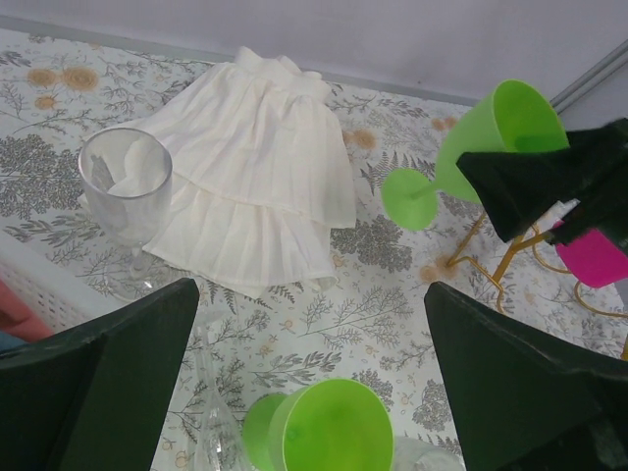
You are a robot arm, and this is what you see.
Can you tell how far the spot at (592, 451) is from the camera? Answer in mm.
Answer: 63
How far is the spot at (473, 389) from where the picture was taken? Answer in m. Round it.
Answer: 0.11
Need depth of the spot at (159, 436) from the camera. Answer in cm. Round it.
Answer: 12
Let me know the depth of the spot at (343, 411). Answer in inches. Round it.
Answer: 12
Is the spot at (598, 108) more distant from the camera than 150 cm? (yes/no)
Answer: No
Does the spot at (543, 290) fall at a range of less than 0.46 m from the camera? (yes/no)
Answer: No
